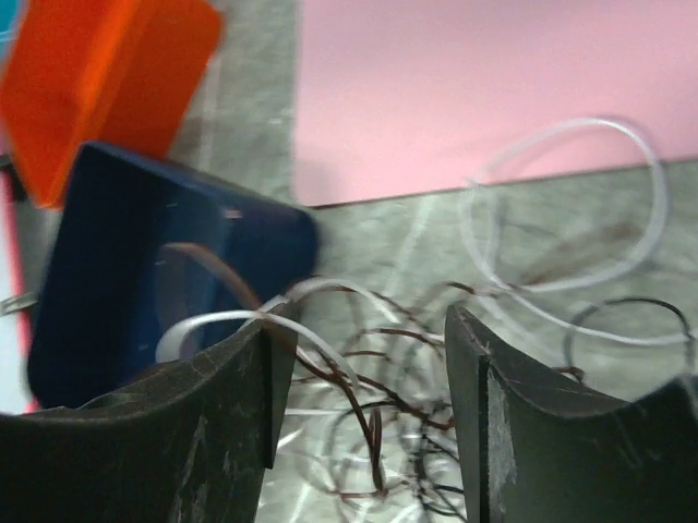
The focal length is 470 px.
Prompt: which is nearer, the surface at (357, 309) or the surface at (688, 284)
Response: The surface at (688, 284).

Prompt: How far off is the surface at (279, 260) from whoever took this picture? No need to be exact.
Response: 24 centimetres.

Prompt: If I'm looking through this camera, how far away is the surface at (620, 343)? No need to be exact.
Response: 17 centimetres.

